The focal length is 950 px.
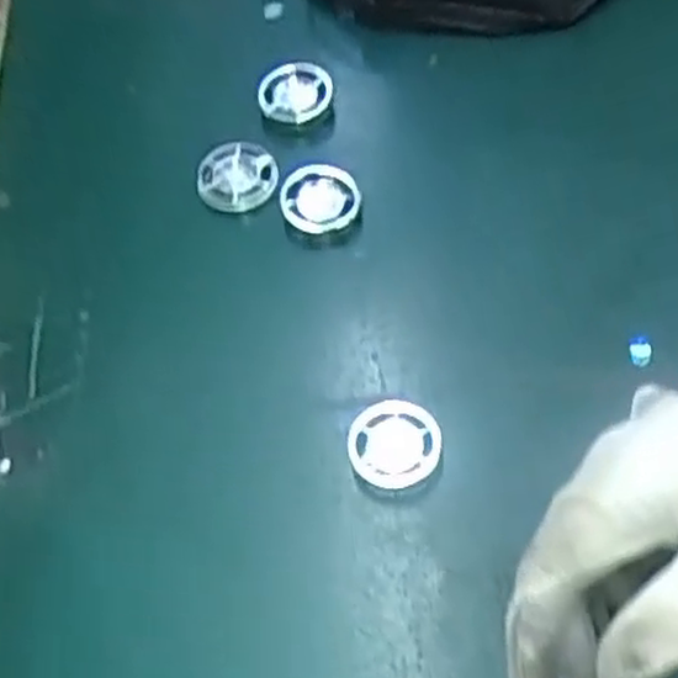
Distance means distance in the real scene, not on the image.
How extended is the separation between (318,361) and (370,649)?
13.7cm

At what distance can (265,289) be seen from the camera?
0.47 m

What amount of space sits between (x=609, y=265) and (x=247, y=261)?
184mm

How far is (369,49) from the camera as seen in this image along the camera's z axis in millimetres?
586

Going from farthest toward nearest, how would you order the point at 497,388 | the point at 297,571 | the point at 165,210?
the point at 165,210 > the point at 497,388 > the point at 297,571

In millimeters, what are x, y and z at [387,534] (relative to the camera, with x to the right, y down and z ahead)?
(20, 82, 392)

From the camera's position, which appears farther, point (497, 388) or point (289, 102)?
point (289, 102)

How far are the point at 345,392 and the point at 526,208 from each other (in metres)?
0.15

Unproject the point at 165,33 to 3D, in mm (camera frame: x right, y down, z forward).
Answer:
(-98, -175, 591)

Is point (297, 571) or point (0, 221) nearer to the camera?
point (297, 571)

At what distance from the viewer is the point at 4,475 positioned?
0.43m

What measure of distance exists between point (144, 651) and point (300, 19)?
38.3 cm

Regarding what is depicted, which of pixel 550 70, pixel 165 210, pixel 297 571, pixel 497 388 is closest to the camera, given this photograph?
pixel 297 571

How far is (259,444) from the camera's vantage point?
428mm

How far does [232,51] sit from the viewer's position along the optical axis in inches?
22.71

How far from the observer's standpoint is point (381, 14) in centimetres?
58.6

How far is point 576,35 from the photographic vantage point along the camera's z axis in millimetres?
563

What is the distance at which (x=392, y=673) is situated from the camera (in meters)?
0.36

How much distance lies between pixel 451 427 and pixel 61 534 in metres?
0.17

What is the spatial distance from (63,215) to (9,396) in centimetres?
10.5

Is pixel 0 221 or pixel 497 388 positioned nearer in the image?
pixel 497 388

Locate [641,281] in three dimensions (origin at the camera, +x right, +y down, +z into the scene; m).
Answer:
(0.155, -0.029, 0.480)

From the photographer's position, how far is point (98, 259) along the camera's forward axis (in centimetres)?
48.7
